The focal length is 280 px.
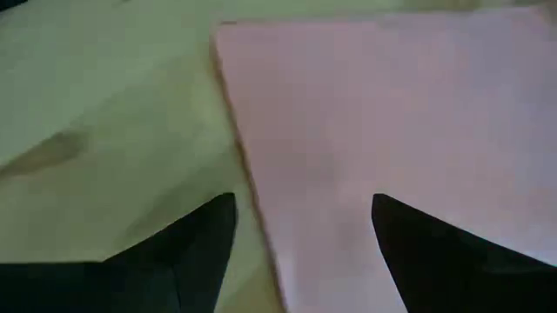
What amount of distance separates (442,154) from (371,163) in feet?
0.142

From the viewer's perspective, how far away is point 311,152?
0.406 ft

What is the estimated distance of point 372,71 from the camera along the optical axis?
0.481 feet

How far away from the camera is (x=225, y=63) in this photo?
0.408 feet

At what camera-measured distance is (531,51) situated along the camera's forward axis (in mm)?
189

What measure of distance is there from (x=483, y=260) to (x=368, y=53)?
0.390 feet

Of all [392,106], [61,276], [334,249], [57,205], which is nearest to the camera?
[61,276]

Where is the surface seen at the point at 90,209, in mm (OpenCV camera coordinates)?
(-63, 18, 95)

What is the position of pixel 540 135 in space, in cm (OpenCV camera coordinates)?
(15.9, -1.3, 16.9)

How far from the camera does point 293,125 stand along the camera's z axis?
12.5 cm

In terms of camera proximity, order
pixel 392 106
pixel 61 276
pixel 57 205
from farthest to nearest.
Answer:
pixel 392 106 > pixel 57 205 > pixel 61 276

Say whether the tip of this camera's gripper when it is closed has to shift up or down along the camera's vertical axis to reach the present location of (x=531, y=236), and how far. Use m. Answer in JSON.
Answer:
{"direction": "down", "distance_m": 0.022}

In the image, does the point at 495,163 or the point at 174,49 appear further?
the point at 495,163

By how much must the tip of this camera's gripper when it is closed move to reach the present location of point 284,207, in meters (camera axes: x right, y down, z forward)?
(-0.008, 0.002, 0.005)

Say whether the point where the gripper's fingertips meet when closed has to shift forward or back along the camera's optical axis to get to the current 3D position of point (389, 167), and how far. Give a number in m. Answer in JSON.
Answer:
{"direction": "forward", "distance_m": 0.024}

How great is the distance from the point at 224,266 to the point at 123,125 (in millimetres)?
64

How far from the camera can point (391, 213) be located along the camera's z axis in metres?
0.090

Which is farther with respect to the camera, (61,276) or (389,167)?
(389,167)

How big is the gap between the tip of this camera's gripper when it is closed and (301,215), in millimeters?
8

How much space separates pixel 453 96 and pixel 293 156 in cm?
10.5

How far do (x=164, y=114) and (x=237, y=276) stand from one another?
0.068 meters

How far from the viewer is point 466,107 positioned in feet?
0.520

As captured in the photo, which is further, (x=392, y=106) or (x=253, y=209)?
(x=392, y=106)

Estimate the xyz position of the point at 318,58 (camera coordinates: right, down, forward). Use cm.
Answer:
(2.0, -4.9, 13.9)

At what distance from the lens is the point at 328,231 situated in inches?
4.57

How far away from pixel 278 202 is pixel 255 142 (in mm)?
27

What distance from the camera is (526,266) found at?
5.6cm
